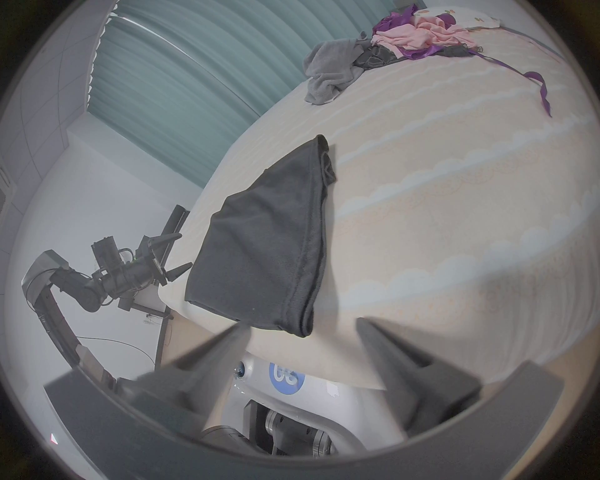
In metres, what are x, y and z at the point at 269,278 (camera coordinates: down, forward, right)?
(0.039, 0.161, -0.030)

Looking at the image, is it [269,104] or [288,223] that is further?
[269,104]

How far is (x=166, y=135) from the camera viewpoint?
148.4cm

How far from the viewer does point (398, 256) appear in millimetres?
94

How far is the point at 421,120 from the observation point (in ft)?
0.400

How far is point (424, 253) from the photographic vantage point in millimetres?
84

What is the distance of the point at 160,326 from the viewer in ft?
5.575

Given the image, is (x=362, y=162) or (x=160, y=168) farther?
(x=160, y=168)

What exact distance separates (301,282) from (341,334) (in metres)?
0.048

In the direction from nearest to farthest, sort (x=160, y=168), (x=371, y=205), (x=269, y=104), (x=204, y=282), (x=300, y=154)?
(x=371, y=205), (x=300, y=154), (x=204, y=282), (x=269, y=104), (x=160, y=168)

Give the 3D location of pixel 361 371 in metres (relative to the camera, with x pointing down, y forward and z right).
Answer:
(0.086, 0.084, 0.040)

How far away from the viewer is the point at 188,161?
6.199ft

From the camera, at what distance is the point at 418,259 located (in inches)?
3.35

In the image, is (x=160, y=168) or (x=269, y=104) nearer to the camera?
(x=269, y=104)

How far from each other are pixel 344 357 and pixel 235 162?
0.772m

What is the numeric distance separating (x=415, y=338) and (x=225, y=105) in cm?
203.4

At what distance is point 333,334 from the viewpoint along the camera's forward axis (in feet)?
0.331

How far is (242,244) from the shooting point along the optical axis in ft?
0.694

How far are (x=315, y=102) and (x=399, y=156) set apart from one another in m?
0.329

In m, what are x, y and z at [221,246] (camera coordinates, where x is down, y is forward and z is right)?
(0.010, 0.258, -0.133)

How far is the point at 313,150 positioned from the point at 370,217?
0.117 metres

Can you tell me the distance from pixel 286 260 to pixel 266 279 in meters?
0.032

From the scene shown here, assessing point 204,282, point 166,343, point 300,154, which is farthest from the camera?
point 166,343
